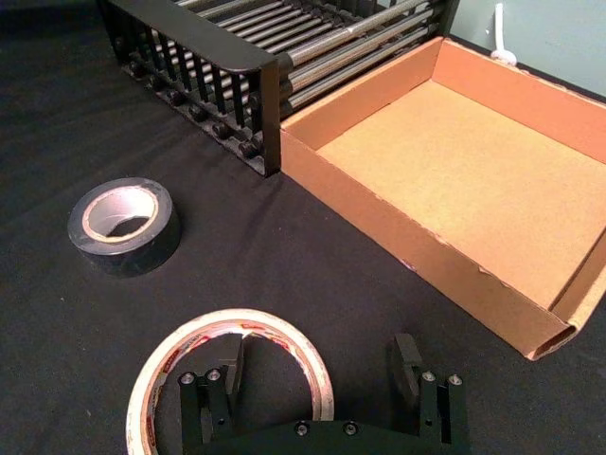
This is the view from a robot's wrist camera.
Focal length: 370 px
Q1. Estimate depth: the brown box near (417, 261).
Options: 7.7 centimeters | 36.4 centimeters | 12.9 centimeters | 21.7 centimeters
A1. 21.7 centimeters

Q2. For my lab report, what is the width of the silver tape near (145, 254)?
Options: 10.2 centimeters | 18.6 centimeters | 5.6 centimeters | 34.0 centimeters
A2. 5.6 centimeters

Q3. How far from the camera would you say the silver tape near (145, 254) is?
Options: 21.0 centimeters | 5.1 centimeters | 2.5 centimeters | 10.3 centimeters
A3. 21.0 centimeters

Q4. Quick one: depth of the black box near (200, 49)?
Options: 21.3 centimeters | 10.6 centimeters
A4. 21.3 centimeters

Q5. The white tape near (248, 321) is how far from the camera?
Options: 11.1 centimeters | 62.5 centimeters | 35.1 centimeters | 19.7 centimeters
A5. 19.7 centimeters

